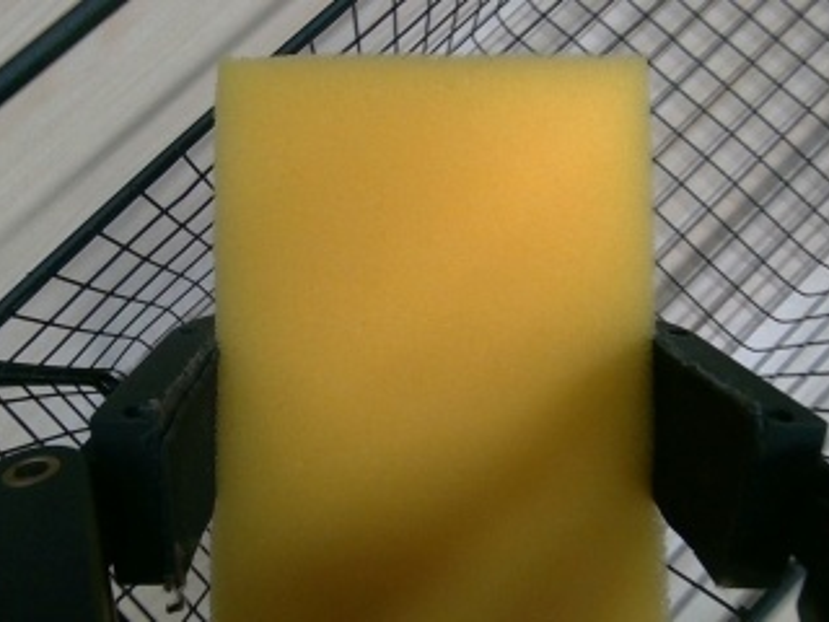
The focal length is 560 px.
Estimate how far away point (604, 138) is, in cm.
8.2
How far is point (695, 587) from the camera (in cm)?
17.8
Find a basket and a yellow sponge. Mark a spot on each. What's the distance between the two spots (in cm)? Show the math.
Basket: pixel (788, 79), depth ≈ 19.6 cm
Yellow sponge: pixel (433, 182), depth ≈ 8.2 cm
Offset in the image plane ≈ 15.1 cm
Depth offset = 19.6 - 8.2 = 11.4 cm
Total distance = √(offset in the image plane² + depth offset²) = √(15.1² + 11.4²) = 18.9 cm
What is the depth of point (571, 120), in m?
0.08
